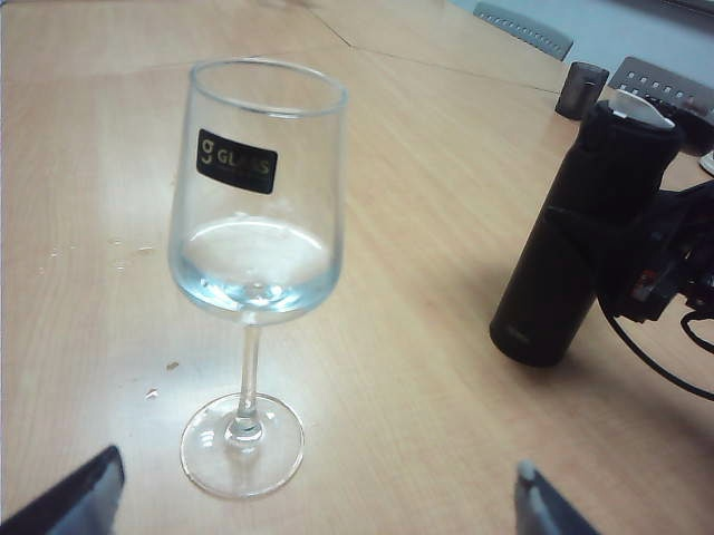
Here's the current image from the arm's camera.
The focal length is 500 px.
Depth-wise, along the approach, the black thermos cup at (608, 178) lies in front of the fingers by 25 centimeters.
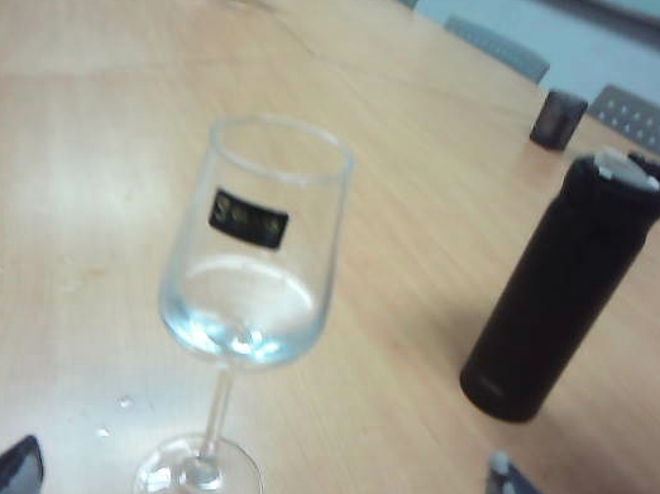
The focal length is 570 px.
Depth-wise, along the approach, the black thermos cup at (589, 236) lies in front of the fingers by 25 centimeters.
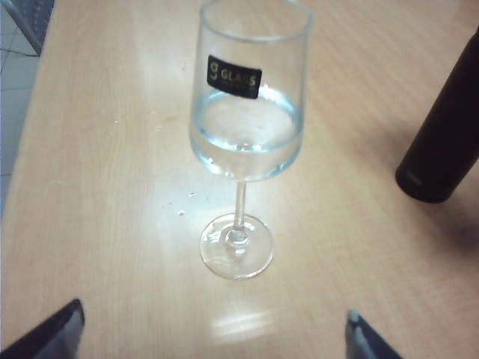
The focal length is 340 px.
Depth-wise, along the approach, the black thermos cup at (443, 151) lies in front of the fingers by 26 centimeters.
